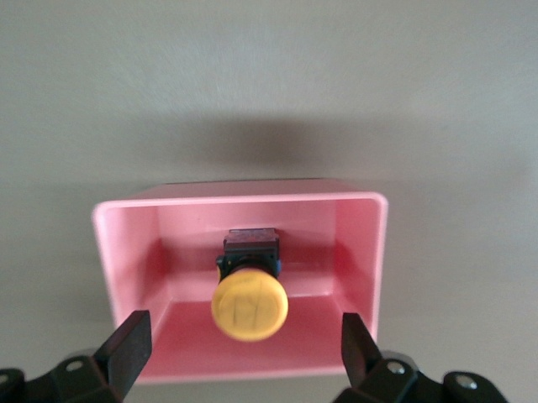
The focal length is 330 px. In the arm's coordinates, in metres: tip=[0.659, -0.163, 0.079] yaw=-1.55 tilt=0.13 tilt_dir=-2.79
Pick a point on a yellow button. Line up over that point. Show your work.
Yellow button: at (249, 304)
Spot straight below the gripper: (249, 321)
Error right in the picture ≈ -0.001 m
Error up in the picture ≈ 0.010 m
Picture right, in the arm's axes = (cos(yaw), sin(yaw)) = (cos(-1.55), sin(-1.55)) = (0.021, -1.000)
Picture up, in the arm's axes = (-sin(yaw), cos(yaw)) = (1.000, 0.021)
Move = error right × picture right + error up × picture up = -0.001 × (0.021, -1.000) + 0.010 × (1.000, 0.021) = (0.010, 0.001) m
New position = tip + move = (0.659, -0.163) + (0.010, 0.001) = (0.669, -0.162) m
Length of the move = √(0.010² + 0.001²) = 0.010 m
Already lined up (within 0.02 m)? 0.010 < 0.02, so yes
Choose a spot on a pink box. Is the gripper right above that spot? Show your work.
Pink box: at (160, 235)
Spot straight below the gripper: (249, 321)
Error right in the picture ≈ -0.066 m
Error up in the picture ≈ 0.018 m
Picture right, in the arm's axes = (cos(yaw), sin(yaw)) = (cos(-1.55), sin(-1.55)) = (0.021, -1.000)
Picture up, in the arm's axes = (-sin(yaw), cos(yaw)) = (1.000, 0.021)
Move = error right × picture right + error up × picture up = -0.066 × (0.021, -1.000) + 0.018 × (1.000, 0.021) = (0.017, 0.066) m
New position = tip + move = (0.659, -0.163) + (0.017, 0.066) = (0.676, -0.097) m
Length of the move = √(0.017² + 0.066²) = 0.068 m
Lined up (within 0.02 m)? 0.068 ≥ 0.02, so no
